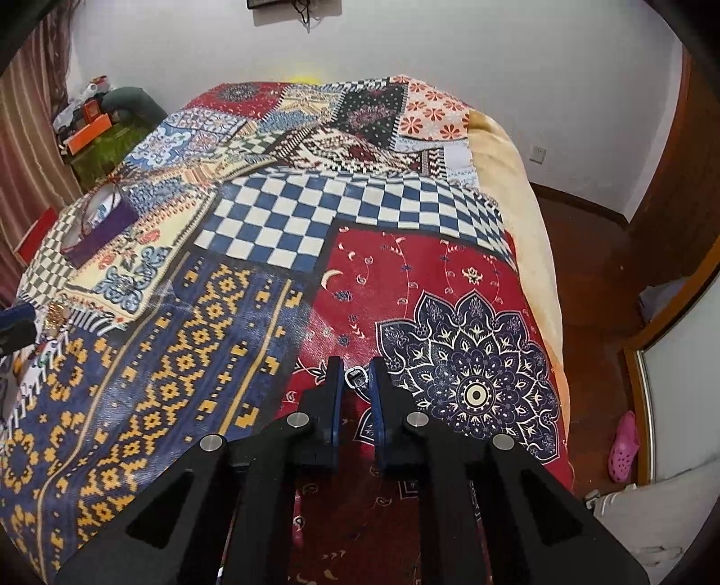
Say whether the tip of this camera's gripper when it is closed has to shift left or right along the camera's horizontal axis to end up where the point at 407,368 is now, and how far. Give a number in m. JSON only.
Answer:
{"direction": "right", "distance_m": 0.027}

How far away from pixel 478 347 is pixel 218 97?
722 millimetres

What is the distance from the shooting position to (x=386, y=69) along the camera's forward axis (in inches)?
36.59

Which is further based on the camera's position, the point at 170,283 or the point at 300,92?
the point at 300,92

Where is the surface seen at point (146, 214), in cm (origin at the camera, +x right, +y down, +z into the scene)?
(-16.4, -6.6, 17.1)

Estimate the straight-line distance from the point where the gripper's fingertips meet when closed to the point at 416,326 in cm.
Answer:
4.2

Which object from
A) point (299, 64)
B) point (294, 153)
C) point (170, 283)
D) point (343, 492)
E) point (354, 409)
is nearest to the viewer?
point (343, 492)

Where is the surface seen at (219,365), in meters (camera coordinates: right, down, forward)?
(-0.063, 0.032, 0.120)

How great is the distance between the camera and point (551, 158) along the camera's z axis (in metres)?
1.074

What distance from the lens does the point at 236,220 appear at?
17.7 cm

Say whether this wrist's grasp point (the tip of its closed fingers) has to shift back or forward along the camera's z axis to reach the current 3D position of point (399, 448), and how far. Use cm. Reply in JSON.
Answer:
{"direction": "back", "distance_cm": 6.2}

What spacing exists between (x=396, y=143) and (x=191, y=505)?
51.2 cm

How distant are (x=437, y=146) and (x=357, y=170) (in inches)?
8.76

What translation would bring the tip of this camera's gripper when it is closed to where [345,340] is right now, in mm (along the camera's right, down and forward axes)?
(-4, -15, 10)

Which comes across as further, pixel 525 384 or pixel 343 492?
pixel 525 384

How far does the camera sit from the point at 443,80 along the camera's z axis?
3.018ft

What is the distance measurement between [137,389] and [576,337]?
1.201m

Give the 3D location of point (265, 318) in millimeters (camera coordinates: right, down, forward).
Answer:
(-45, 11, 144)

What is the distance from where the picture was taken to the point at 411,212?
19.7 centimetres

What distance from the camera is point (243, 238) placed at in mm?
171

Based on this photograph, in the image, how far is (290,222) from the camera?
0.601ft

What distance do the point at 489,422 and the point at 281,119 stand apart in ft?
1.993

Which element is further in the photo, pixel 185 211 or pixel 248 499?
pixel 185 211

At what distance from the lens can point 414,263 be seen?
6.58 inches

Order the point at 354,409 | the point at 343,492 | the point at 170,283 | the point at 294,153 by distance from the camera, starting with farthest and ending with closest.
the point at 294,153
the point at 170,283
the point at 354,409
the point at 343,492

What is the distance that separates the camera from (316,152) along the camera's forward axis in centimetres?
30.9

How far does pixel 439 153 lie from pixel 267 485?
449 millimetres
